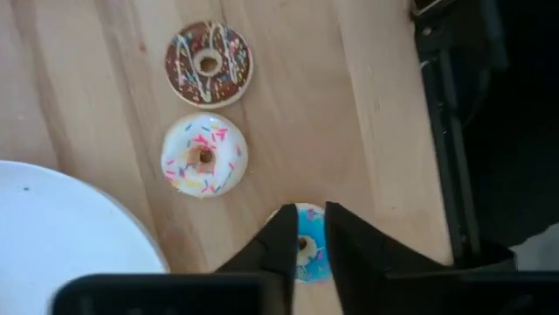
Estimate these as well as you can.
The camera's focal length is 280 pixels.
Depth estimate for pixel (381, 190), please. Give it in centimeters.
Approx. 19 centimeters
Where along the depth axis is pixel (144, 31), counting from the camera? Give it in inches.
Approx. 7 inches
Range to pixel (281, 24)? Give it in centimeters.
Approx. 18 centimeters
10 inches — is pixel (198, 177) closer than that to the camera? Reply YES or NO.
YES
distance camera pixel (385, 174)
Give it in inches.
Approx. 7 inches
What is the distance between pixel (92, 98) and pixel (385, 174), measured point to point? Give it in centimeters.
Approx. 19 centimeters
